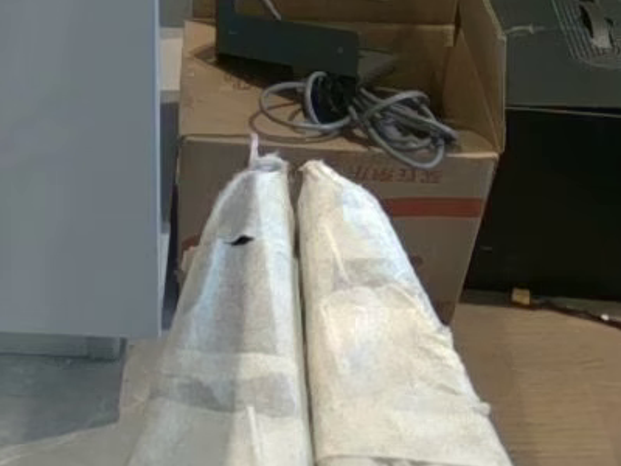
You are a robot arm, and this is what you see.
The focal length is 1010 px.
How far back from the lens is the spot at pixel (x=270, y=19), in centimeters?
101.0 cm
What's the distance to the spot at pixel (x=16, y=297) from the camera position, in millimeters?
873 mm
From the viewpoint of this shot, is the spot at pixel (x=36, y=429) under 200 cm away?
yes
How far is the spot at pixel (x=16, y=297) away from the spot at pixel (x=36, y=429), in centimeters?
15.6 cm
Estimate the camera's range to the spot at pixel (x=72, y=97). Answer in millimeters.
737 mm
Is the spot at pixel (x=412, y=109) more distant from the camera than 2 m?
no
